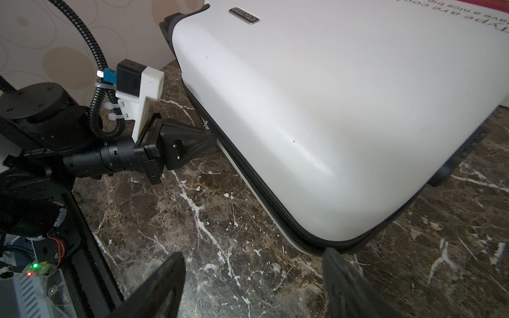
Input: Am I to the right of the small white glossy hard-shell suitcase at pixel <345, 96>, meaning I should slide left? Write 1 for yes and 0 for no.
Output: 0
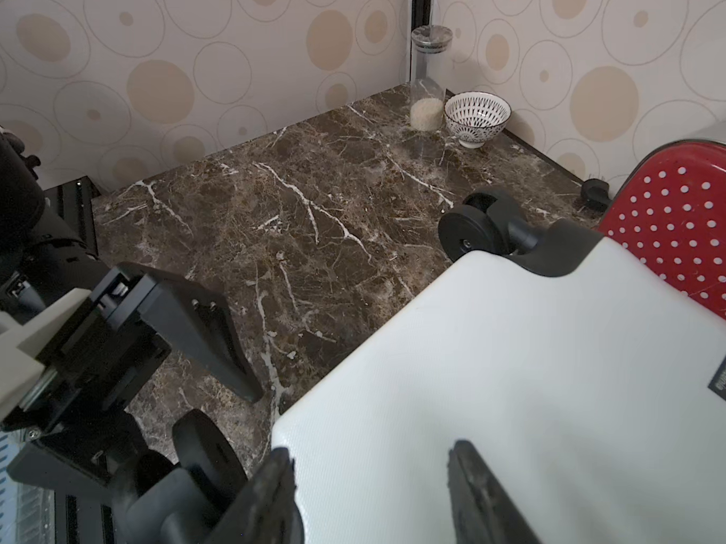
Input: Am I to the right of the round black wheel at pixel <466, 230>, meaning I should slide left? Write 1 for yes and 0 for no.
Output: 0
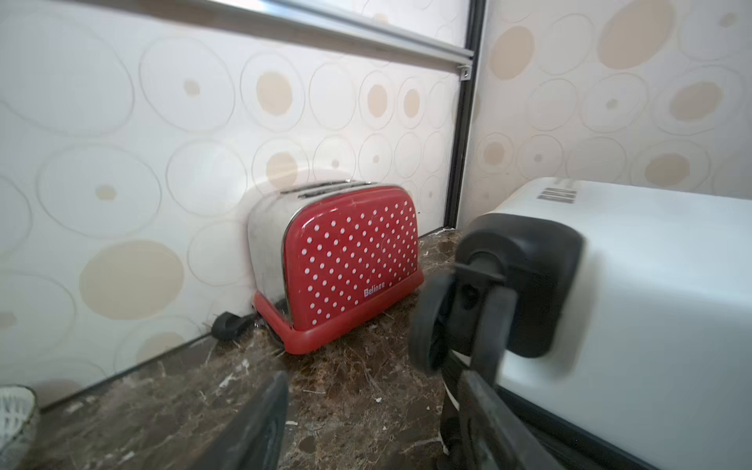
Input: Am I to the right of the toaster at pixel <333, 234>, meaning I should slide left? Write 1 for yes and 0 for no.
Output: 1
